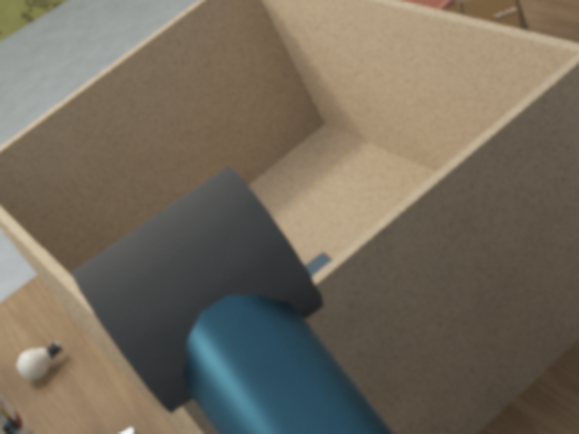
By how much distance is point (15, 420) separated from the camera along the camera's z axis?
0.73 m

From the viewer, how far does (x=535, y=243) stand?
609 mm

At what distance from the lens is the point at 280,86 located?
0.95 meters

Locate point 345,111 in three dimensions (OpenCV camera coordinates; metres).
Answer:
(0.049, -0.093, 0.928)

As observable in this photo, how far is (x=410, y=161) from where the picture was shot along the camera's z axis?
88.2 centimetres

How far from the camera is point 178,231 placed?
40.0cm

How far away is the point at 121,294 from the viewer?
391 millimetres

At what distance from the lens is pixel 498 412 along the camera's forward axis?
0.64 m

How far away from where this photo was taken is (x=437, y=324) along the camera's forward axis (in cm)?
58.8

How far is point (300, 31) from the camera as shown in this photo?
893mm
